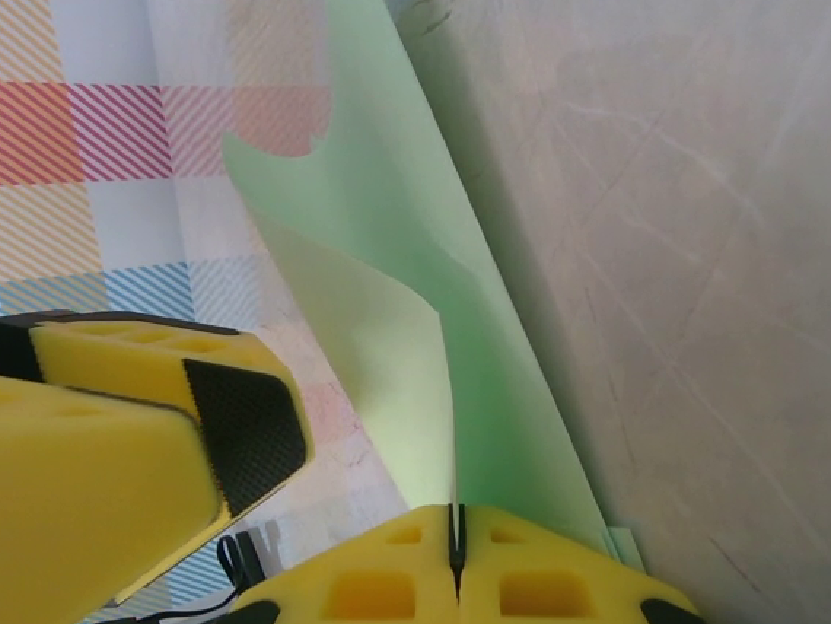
How far must you still advance to be level with the pale green paper sheet at (376, 199)?

4.2 centimetres

Please state the horizontal and vertical adjustment that aligns the gripper's axis with the pale green paper sheet at (376, 199).

left 1.6 centimetres and up 4.5 centimetres

